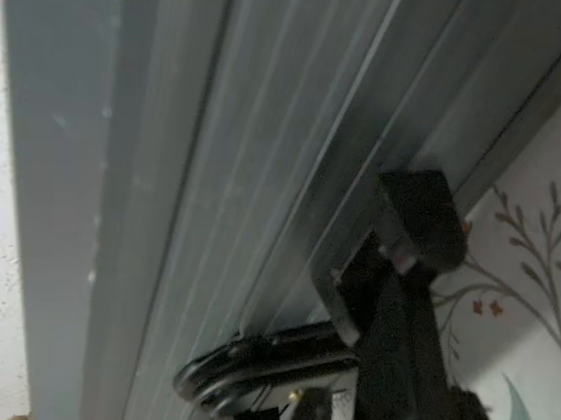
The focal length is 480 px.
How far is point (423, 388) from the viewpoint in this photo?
83 mm

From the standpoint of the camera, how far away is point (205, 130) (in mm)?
74

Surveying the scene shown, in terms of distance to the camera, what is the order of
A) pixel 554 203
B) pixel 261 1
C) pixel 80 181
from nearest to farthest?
pixel 261 1
pixel 80 181
pixel 554 203

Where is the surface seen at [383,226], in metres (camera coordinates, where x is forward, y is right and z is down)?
(0.095, 0.021, 0.003)

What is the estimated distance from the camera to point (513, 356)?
117mm

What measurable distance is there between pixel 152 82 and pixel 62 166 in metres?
0.022

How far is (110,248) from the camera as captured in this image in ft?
0.299

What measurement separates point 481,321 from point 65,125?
107 mm

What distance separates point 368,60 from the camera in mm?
69

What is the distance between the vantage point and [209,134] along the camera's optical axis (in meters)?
0.075

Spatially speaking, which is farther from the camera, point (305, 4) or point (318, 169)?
point (318, 169)

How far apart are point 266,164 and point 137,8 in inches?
1.31

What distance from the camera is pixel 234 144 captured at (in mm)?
77

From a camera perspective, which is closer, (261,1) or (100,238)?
(261,1)

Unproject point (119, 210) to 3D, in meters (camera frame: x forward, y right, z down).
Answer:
(0.084, -0.024, -0.001)

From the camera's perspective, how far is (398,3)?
62 millimetres

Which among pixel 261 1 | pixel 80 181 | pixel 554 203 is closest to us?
pixel 261 1

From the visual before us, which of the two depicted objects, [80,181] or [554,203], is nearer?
[80,181]

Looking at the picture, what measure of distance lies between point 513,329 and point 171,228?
0.086 meters

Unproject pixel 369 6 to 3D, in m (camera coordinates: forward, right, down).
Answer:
(0.061, 0.012, -0.026)

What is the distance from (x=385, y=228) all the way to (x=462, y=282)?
0.169 ft

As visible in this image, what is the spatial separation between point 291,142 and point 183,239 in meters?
0.028

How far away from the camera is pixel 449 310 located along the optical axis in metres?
0.138
